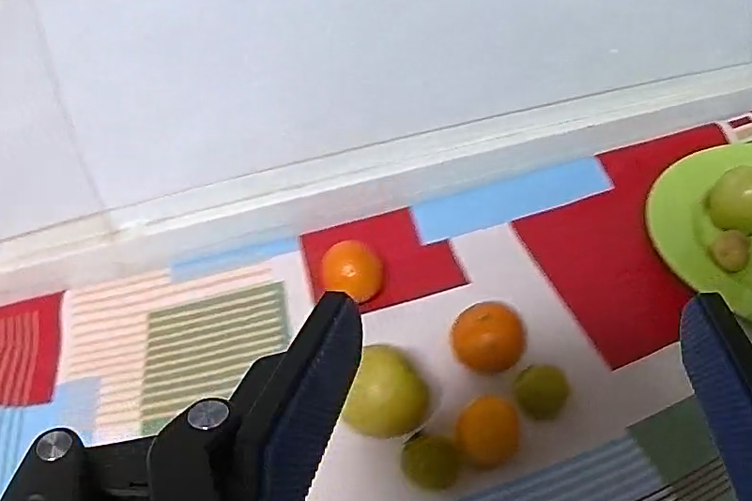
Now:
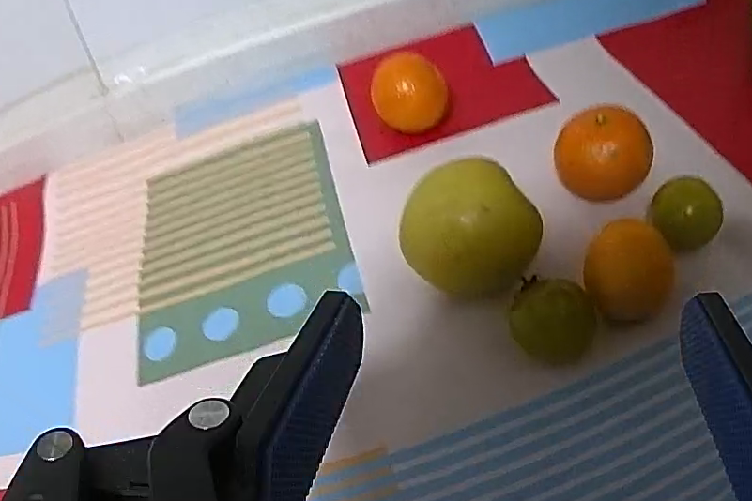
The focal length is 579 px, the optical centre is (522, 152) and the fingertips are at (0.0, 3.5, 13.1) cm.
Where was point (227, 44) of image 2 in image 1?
[213, 211]
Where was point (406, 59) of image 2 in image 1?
[351, 244]
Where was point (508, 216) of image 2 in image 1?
[402, 389]
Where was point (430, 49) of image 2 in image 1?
[374, 228]
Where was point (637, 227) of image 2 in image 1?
[496, 403]
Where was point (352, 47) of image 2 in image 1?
[313, 221]
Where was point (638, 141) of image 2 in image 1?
[512, 333]
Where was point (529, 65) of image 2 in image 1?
[451, 247]
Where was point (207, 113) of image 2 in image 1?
[196, 264]
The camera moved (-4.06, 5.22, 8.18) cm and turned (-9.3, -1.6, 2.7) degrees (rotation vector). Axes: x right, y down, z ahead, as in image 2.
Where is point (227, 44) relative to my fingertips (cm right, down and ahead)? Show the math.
Same point in image 1: (213, 211)
Lens distortion: too large to triangulate
Depth by eye ≈ 30.5 cm
Right of the camera ≈ -17.3 cm
Down from the camera ≈ -6.4 cm
Offset = (right, down, depth) − fingertips = (-17.3, -6.4, 30.5) − (0.0, 3.5, 13.1) = (-17.3, -9.9, 17.4) cm
If I closed now, would that point be between the fingertips? no
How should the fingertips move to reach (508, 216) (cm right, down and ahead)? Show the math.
Same point in image 1: (402, 389)
Lens distortion: too large to triangulate
Depth by eye ≈ 19.4 cm
Right of the camera = (x − centre x) × depth / focal length = (508 − 522) × 19.4 / 579 = -0.5 cm
Down from the camera = (y − centre y) × depth / focal length = (216 − 152) × 19.4 / 579 = 2.1 cm
Offset = (right, down, depth) − fingertips = (-0.5, 2.1, 19.4) − (0.0, 3.5, 13.1) = (-0.5, -1.4, 6.3) cm
If I closed now, would that point be between the fingertips? no
